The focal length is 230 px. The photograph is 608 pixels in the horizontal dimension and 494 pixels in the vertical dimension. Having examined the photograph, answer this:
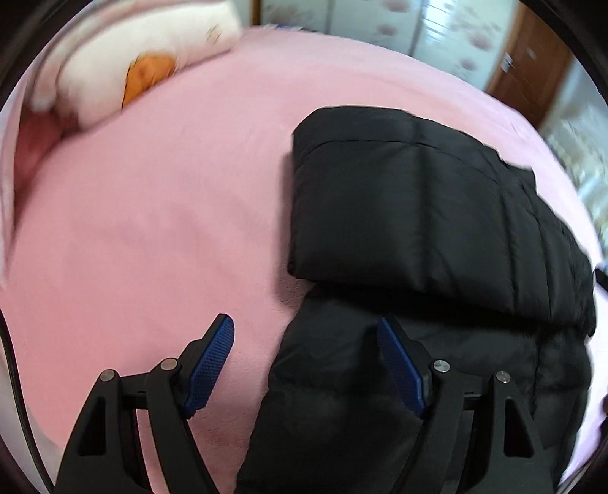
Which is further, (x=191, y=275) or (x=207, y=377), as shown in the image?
(x=191, y=275)

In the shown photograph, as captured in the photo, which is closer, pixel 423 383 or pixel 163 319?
pixel 423 383

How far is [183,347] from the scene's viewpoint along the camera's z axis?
0.445 feet

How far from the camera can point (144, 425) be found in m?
0.104

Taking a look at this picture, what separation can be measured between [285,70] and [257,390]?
510 millimetres

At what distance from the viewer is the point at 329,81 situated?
0.343 m

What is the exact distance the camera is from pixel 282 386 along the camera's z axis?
0.119m

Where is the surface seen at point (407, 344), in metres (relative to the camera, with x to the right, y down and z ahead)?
(0.042, 0.035, 0.084)

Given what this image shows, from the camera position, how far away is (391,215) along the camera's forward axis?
0.368 feet

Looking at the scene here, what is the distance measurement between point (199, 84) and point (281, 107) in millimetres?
201

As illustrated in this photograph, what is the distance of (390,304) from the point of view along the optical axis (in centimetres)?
12.9

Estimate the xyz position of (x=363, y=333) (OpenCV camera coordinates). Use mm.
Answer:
(33, 41, 122)

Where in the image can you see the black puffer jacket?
(418,243)

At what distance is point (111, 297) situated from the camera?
140 mm

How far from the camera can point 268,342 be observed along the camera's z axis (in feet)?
0.478

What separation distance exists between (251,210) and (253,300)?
2.99 inches

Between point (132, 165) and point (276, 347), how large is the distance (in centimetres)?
25.4

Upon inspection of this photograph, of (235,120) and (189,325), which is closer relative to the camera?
(189,325)
